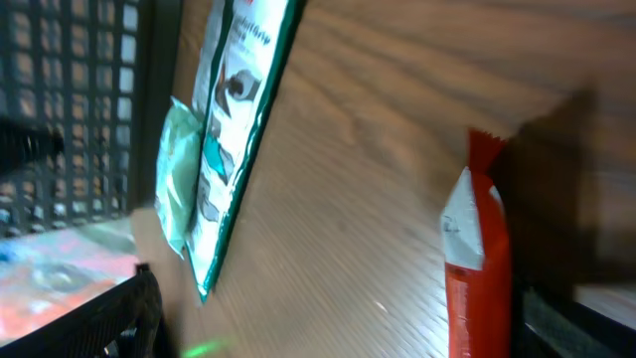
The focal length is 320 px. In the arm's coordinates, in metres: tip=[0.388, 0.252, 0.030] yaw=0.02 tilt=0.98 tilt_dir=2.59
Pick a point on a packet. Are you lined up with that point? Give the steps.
Packet: at (473, 223)
Where the gripper would land, going straight down: (407, 272)
Error right in the image ≈ 0.039 m
Error up in the image ≈ 0.023 m
Image right, in the arm's axes = (cos(yaw), sin(yaw)) = (cos(0.02), sin(0.02)) = (1.000, 0.020)
Image up, in the arm's axes = (-sin(yaw), cos(yaw)) = (-0.020, 1.000)
Move = error right × image right + error up × image up = 0.039 × (1.000, 0.020) + 0.023 × (-0.020, 1.000) = (0.039, 0.024) m
Target = tip + move = (0.388, 0.252) + (0.039, 0.024) = (0.427, 0.276) m
Length of the move = √(0.039² + 0.024²) = 0.046 m
Lined up (within 0.02 m)? 0.046 ≥ 0.02, so no
